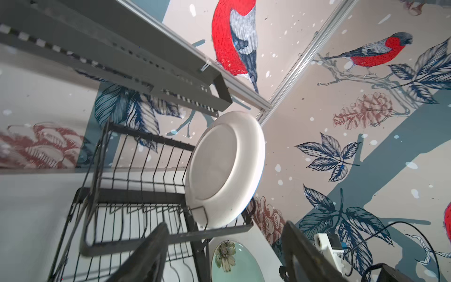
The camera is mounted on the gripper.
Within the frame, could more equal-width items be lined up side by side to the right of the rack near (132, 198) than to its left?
Yes.
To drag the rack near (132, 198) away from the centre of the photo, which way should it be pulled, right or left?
Left.
